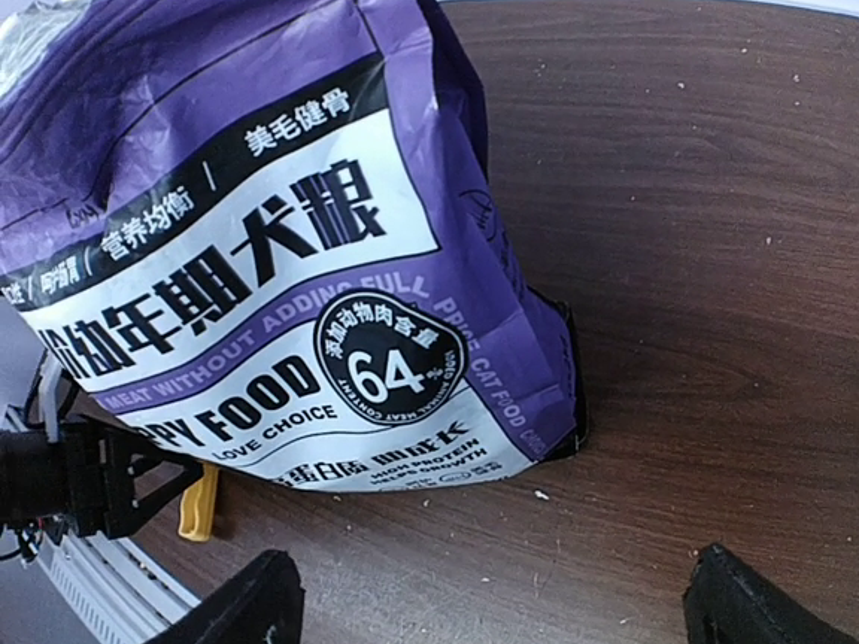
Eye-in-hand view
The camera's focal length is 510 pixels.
**Question:** Can you confirm the jaws are lined up with the bag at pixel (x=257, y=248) to within 4 centimeters? Write 1 for yes and 0 for no.
**Answer:** 0

**Question:** How far in the gripper's pointing direction does the bag lie beyond the fingertips? Reply in plain English.
**Answer:** Approximately 8.0 centimeters.

